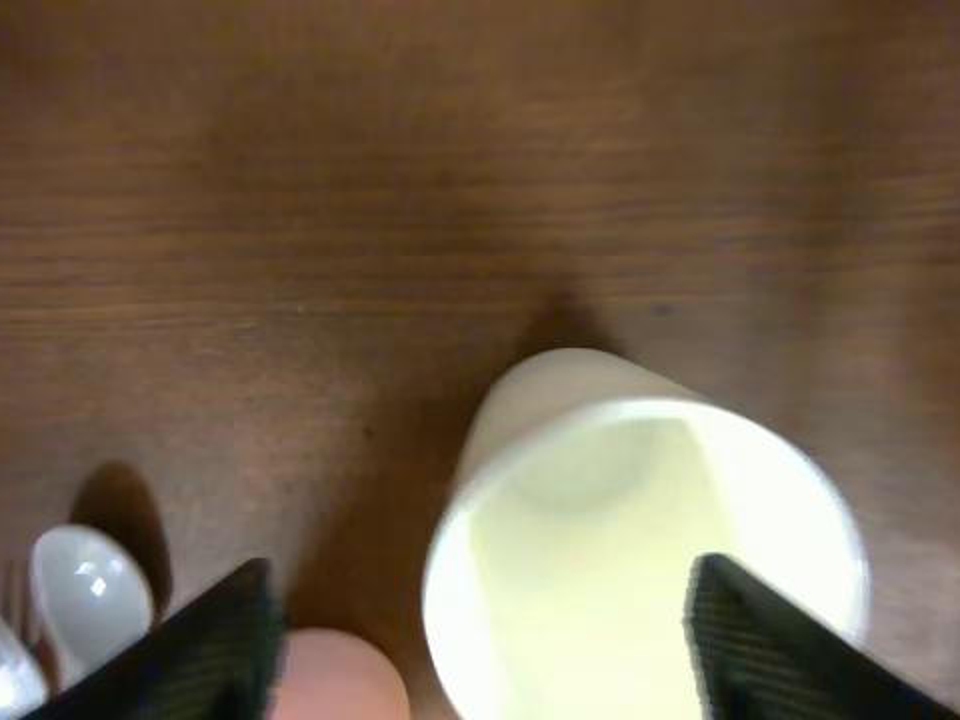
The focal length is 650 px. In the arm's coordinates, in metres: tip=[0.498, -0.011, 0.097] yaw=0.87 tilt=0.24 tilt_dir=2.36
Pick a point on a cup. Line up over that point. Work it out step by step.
Cup: pixel (621, 479)
Spot straight below the gripper: (484, 420)
Error right in the picture ≈ 0.041 m
Error up in the picture ≈ -0.024 m
Picture right, in the arm's axes = (cos(yaw), sin(yaw)) = (cos(0.87), sin(0.87)) = (0.645, 0.764)
Picture up, in the arm's axes = (-sin(yaw), cos(yaw)) = (-0.764, 0.645)
Move = error right × picture right + error up × picture up = 0.041 × (0.645, 0.764) + (-0.024) × (-0.764, 0.645) = (0.045, 0.016) m
Target = tip + move = (0.498, -0.011) + (0.045, 0.016) = (0.543, 0.005) m
Distance to move = √(0.045² + 0.016²) = 0.048 m
Lined up before the move (within 0.02 m)? 0.048 ≥ 0.02, so no
